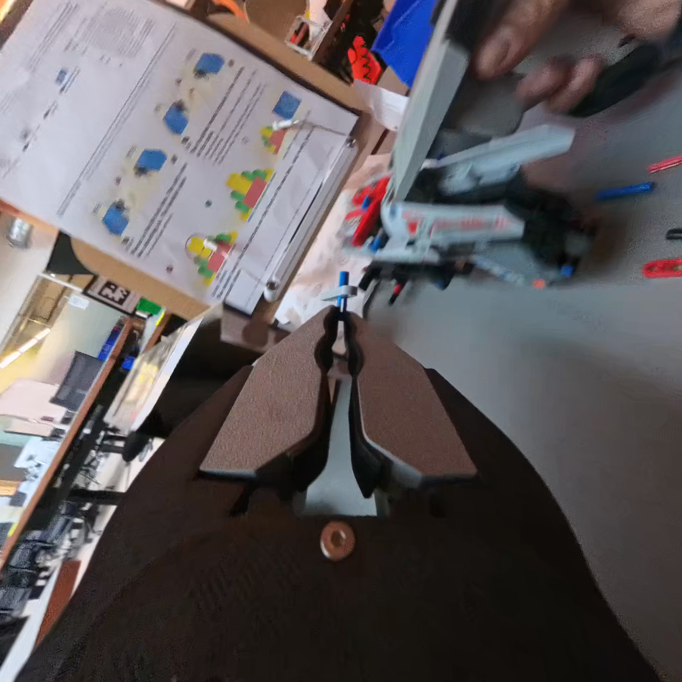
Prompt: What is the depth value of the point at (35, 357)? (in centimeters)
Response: Roughly 452.0 centimeters.

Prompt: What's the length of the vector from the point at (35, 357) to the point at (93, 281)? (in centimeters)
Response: Roughly 409.5 centimeters.

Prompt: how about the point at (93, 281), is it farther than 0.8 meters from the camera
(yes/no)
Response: Yes.

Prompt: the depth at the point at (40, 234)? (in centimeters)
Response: Roughly 440.2 centimeters.

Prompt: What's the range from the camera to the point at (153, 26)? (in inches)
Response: Roughly 13.0 inches.

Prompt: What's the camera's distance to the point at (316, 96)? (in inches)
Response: Roughly 13.5 inches.

